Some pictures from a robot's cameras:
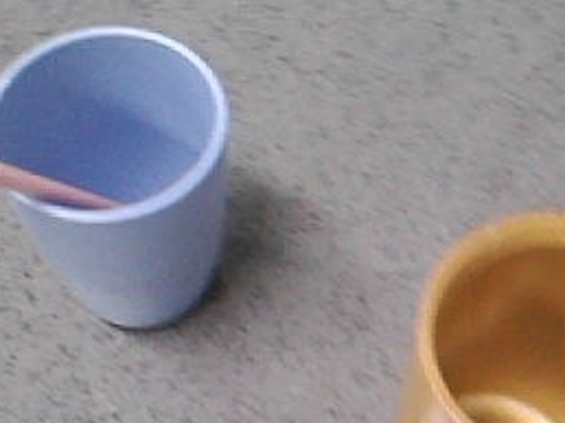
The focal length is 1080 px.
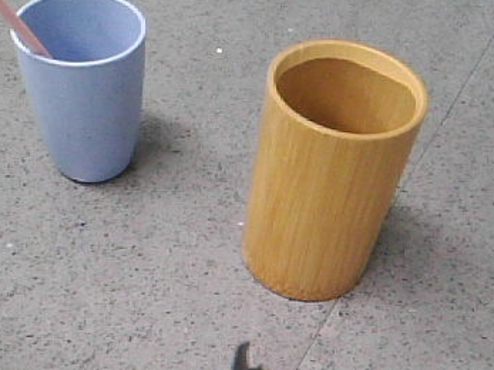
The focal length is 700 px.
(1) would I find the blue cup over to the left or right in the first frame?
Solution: left
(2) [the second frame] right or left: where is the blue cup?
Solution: left
